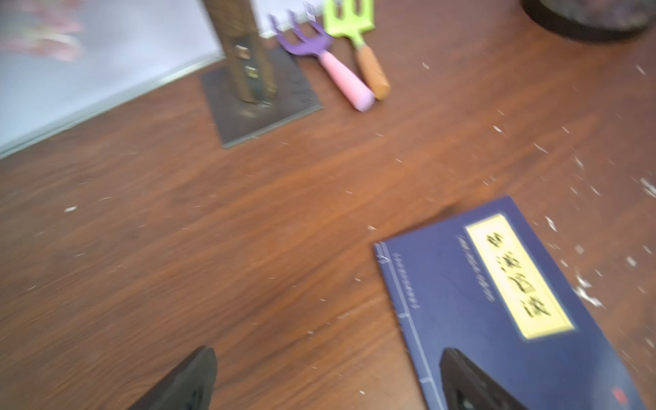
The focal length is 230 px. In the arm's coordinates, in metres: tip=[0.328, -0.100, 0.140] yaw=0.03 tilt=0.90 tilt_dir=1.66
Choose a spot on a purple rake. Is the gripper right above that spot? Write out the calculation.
Purple rake: pixel (313, 46)
Spot straight below the gripper: (338, 335)
Gap right in the image ≈ -0.031 m
Gap up in the image ≈ 0.374 m
Image right, in the arm's axes = (cos(yaw), sin(yaw)) = (cos(0.03), sin(0.03)) = (1.000, 0.030)
Image up, in the arm's axes = (-sin(yaw), cos(yaw)) = (-0.030, 1.000)
Move = gap right × image right + gap up × image up = -0.031 × (1.000, 0.030) + 0.374 × (-0.030, 1.000) = (-0.042, 0.373) m
Goal = tip + move = (0.328, -0.100) + (-0.042, 0.373) = (0.286, 0.273) m
Length of the move = √((-0.042)² + 0.373²) = 0.375 m
Lined up (within 0.02 m)? 0.375 ≥ 0.02, so no
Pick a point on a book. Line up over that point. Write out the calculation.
Book: pixel (509, 345)
Spot straight below the gripper: (338, 335)
Gap right in the image ≈ 0.145 m
Gap up in the image ≈ -0.006 m
Image right, in the arm's axes = (cos(yaw), sin(yaw)) = (cos(0.03), sin(0.03)) = (1.000, 0.030)
Image up, in the arm's axes = (-sin(yaw), cos(yaw)) = (-0.030, 1.000)
Move = gap right × image right + gap up × image up = 0.145 × (1.000, 0.030) + (-0.006) × (-0.030, 1.000) = (0.145, -0.002) m
Goal = tip + move = (0.328, -0.100) + (0.145, -0.002) = (0.473, -0.102) m
Length of the move = √(0.145² + (-0.002)²) = 0.145 m
Lined up before moving (within 0.02 m)? 0.145 ≥ 0.02, so no
